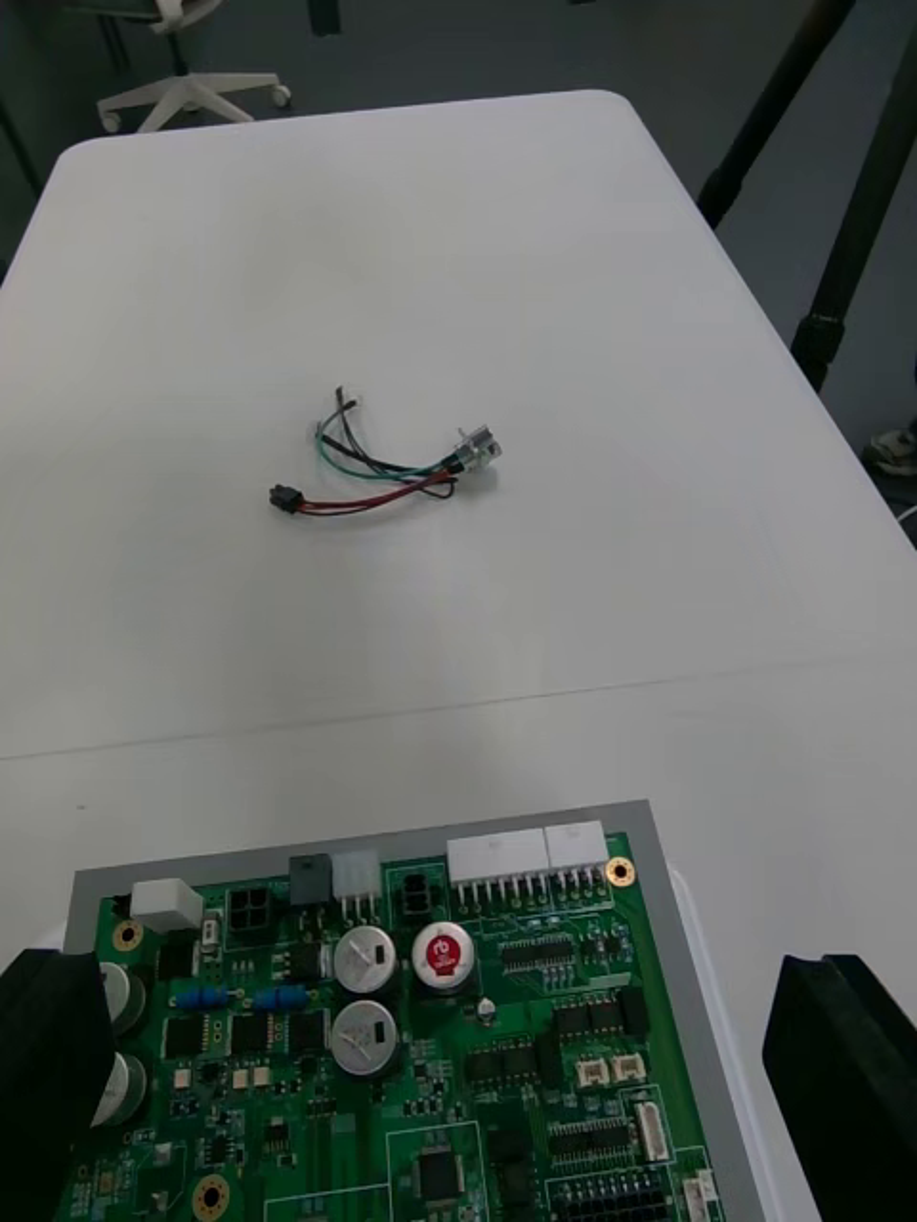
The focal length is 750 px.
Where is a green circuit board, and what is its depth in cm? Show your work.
Position in the image: (564, 1062)
Edge pixels: (132, 1028), (675, 1028)
Apparent size = 675 − 132 = 543 px
Actual size ≈ 15.9 cm
Distance = focal length × actual size / apparent size = 750 × 15.9 / 543 = 22.0 cm
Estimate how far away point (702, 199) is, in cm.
112.2
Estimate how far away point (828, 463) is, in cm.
54.9
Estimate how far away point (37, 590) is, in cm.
51.2
